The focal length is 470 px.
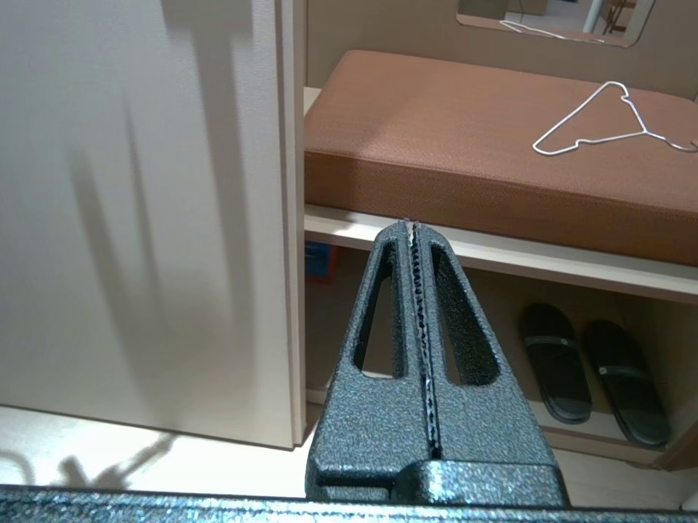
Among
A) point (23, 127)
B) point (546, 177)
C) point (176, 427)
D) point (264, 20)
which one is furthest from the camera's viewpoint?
point (176, 427)

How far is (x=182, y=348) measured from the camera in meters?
0.674

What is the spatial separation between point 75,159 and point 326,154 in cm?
28.6

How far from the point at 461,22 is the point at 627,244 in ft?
1.725

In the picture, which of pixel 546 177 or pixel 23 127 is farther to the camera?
pixel 546 177

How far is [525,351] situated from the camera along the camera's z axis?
903mm

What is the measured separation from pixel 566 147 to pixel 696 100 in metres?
0.441

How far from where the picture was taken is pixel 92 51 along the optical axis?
1.401 ft

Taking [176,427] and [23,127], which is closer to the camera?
[23,127]

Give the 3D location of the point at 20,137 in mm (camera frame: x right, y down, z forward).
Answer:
(-334, -127, 490)

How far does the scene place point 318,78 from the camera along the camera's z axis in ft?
3.240

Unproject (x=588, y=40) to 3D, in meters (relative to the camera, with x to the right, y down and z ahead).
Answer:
(0.445, -0.410, 0.854)

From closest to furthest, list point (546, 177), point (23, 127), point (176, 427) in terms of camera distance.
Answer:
point (23, 127)
point (546, 177)
point (176, 427)

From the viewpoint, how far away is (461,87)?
0.803 m

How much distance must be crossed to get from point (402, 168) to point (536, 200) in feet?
0.578

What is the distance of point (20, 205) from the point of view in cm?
55.0

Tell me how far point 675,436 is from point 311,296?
0.692 metres

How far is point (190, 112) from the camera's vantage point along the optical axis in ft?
1.480

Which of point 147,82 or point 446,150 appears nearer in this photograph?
point 147,82

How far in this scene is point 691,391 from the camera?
0.735 metres

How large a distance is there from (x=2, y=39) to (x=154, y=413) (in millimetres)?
592

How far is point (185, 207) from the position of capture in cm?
51.9

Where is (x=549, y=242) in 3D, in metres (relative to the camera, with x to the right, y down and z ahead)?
(0.271, -0.025, 0.626)
